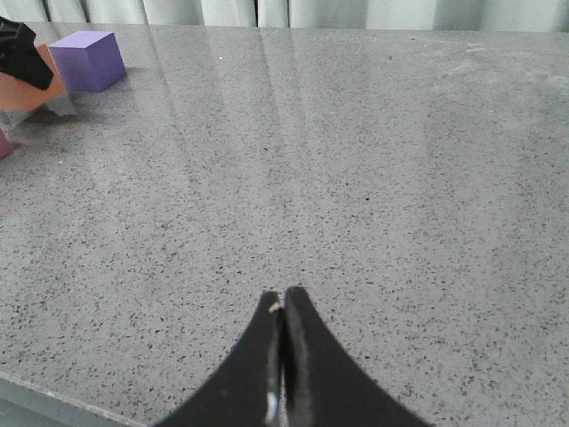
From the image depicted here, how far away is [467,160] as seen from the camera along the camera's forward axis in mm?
393

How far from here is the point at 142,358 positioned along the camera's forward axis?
10.46 inches

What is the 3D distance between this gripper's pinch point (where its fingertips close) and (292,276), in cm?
19.1

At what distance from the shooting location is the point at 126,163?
17.45 inches

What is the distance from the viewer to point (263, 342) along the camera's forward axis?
0.280 feet

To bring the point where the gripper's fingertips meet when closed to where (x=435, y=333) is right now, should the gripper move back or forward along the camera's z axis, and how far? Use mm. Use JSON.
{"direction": "forward", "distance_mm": 145}

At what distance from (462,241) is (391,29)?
1.518ft

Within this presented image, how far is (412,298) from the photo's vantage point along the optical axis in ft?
0.925

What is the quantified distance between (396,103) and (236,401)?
46.6 cm

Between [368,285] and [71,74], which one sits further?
[71,74]

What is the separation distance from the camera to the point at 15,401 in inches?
10.21

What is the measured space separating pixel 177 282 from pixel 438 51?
47.8 centimetres

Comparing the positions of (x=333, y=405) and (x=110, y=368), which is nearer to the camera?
(x=333, y=405)

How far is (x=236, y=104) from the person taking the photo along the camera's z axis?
1.727 ft

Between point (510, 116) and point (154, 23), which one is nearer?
point (510, 116)

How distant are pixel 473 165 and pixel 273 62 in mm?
335

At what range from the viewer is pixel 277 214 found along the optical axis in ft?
1.177

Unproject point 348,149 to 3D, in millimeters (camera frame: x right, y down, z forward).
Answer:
(66, -53, 427)

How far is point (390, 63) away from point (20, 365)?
1.688ft

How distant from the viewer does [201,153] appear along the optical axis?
0.444 metres

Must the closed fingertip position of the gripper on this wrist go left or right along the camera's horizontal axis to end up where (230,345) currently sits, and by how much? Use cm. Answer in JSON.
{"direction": "left", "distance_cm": 3.4}

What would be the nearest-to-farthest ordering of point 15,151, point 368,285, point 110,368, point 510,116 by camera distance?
point 110,368, point 368,285, point 510,116, point 15,151

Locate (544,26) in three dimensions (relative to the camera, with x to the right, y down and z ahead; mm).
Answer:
(367, -247, 616)

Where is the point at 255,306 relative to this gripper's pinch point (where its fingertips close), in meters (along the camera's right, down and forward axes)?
(-0.020, 0.036, 0.172)

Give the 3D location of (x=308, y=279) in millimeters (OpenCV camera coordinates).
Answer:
(18, 53, 302)

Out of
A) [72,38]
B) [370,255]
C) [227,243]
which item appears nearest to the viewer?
[370,255]

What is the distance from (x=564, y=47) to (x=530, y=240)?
0.387 m
